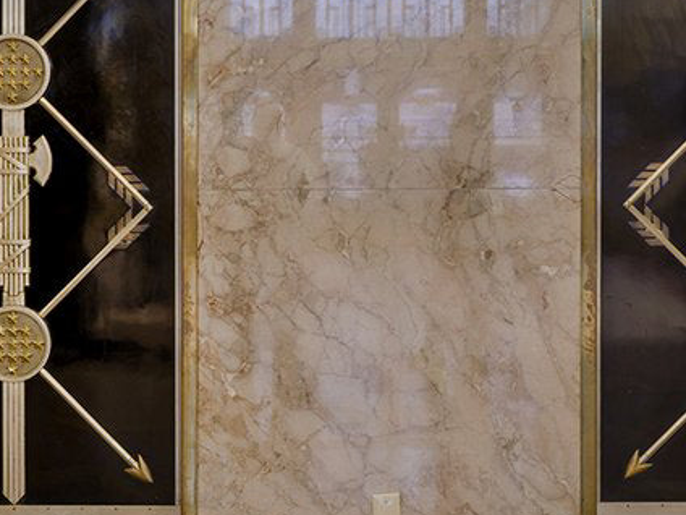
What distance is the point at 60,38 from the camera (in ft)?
10.6

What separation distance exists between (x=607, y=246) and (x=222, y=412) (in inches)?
45.9

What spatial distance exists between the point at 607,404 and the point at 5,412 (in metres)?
1.71

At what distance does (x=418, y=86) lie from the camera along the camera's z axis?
121 inches

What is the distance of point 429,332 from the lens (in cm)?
316

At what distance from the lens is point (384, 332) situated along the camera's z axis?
3166 millimetres

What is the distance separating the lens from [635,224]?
3.25m

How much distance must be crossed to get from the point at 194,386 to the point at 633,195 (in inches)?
52.3

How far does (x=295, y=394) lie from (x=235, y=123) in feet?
2.46

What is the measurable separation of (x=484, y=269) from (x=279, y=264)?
1.82 ft

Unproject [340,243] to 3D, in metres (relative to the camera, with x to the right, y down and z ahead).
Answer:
(-0.01, -0.04, 3.14)

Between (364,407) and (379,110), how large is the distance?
80cm

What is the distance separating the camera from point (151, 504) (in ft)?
11.0

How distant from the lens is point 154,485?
11.0ft

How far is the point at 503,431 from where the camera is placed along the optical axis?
10.4 feet

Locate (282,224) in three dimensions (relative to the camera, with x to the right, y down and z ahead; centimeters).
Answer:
(-16, -9, 313)

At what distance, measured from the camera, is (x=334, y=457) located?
320 centimetres

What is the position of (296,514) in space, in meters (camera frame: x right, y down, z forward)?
(-0.12, 0.69, 3.21)
